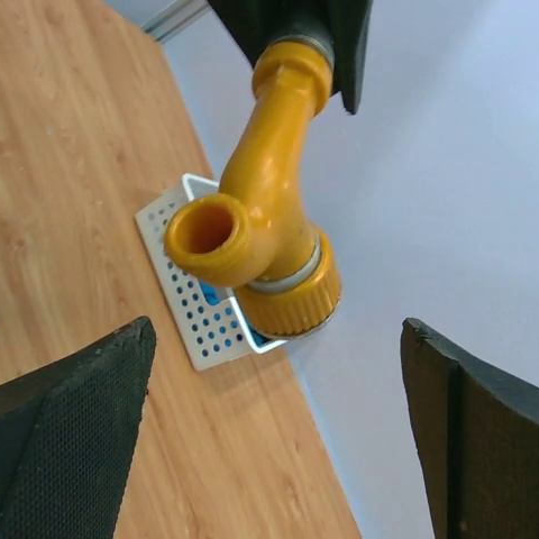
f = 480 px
Which way, and how far, should the hand shift sideways to be centered on the yellow tap? Answer in mm. Reply in plain English.
=> For the yellow tap: 7 mm left.
distance from camera to the yellow tap? Answer in mm. Reply in plain English.
=> Maybe 113 mm.
